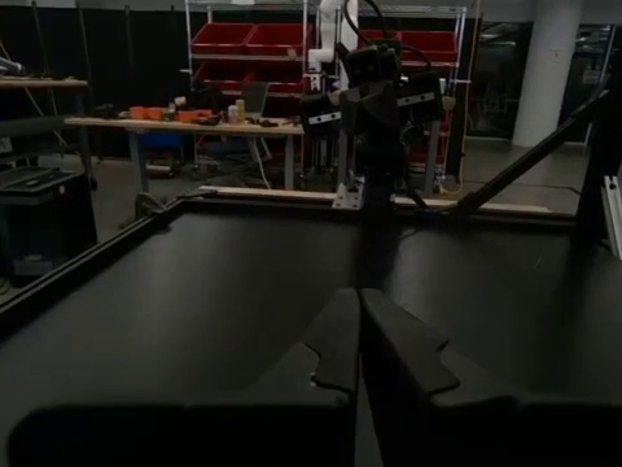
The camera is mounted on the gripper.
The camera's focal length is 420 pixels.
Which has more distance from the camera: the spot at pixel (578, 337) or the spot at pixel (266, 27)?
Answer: The spot at pixel (266, 27).
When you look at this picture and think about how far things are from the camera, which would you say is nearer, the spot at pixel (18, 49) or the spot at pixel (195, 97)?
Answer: The spot at pixel (195, 97).
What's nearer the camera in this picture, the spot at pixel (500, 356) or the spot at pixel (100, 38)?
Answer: The spot at pixel (500, 356).
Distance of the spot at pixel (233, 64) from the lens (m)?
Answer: Approximately 4.18 m.
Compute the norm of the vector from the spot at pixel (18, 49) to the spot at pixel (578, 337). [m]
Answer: Approximately 5.60 m.
